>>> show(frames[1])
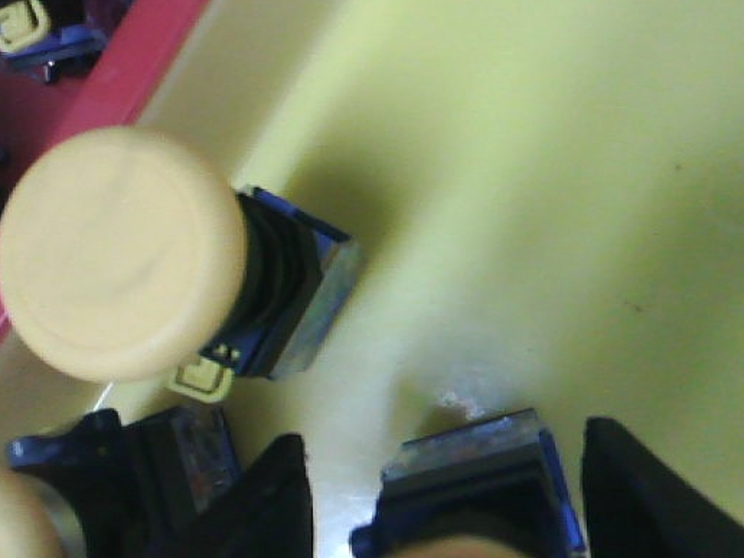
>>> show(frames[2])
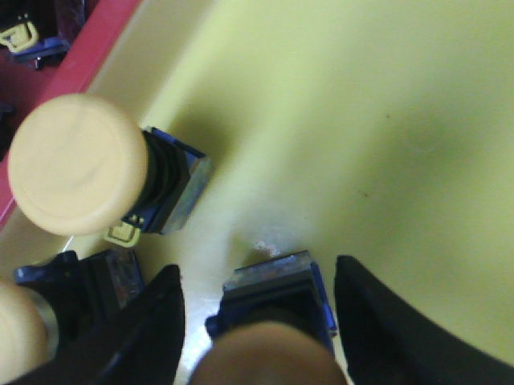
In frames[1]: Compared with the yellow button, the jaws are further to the right in the image.
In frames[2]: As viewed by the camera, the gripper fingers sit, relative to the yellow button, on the right.
